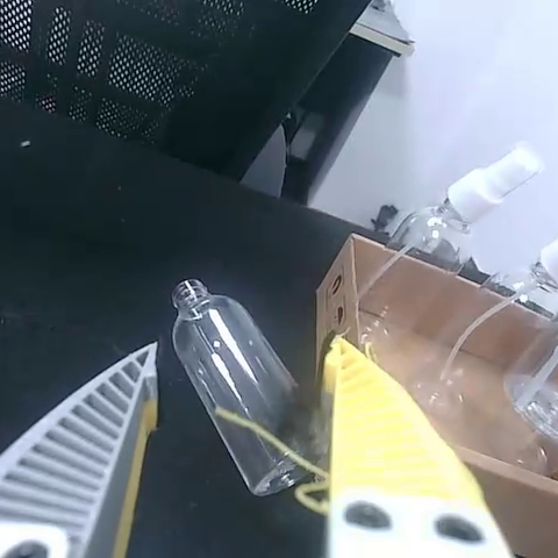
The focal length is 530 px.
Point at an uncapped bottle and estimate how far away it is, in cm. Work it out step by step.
Location: (236, 395)
Endpoints: (203, 402), (281, 361)
Apparent span = √((281 − 203)² + (402 − 361)²) = 88 px
Real span ≈ 4.1 cm
Distance = focal length × real span / apparent span = 530 × 4.1 / 88 = 24.7 cm
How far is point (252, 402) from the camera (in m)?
0.223
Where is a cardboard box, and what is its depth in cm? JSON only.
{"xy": [340, 309], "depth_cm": 30.0}
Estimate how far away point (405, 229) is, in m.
0.299
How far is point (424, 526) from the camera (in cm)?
7.4
